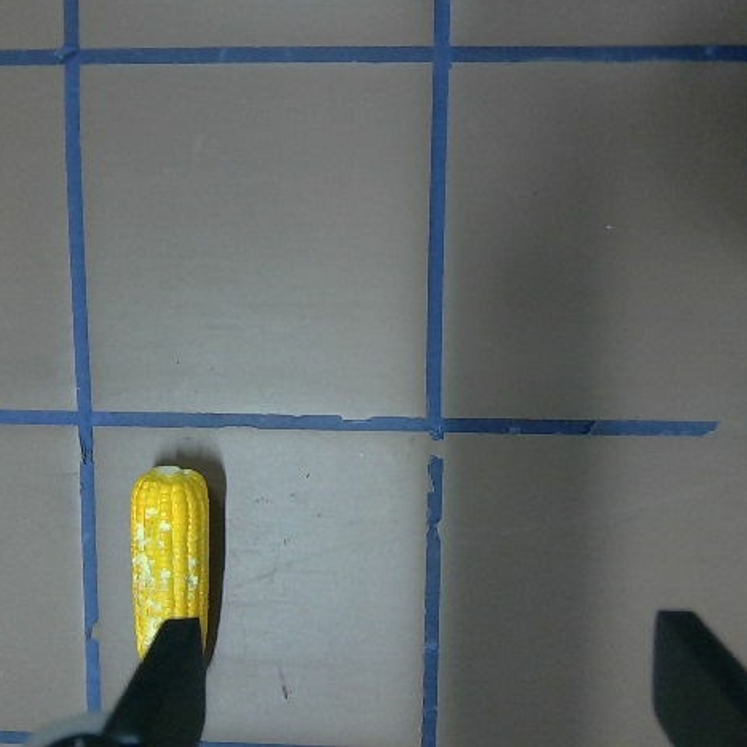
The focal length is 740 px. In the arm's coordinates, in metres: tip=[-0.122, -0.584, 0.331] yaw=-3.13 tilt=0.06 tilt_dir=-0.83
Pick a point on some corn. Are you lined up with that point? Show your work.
Corn: at (171, 495)
Going straight down, the gripper lands at: (408, 418)
Offset right in the picture ≈ -0.149 m
Offset up in the picture ≈ -0.041 m
Picture right, in the arm's axes = (cos(yaw), sin(yaw)) = (cos(-3.13), sin(-3.13)) = (-1.000, -0.012)
Picture up, in the arm's axes = (-sin(yaw), cos(yaw)) = (0.012, -1.000)
Move = offset right × picture right + offset up × picture up = -0.149 × (-1.000, -0.012) + (-0.041) × (0.012, -1.000) = (0.149, 0.043) m
Goal = tip + move = (-0.122, -0.584) + (0.149, 0.043) = (0.027, -0.541) m
Distance to move = √(0.149² + 0.043²) = 0.155 m
Lined up (within 0.02 m)? 0.155 ≥ 0.02, so no
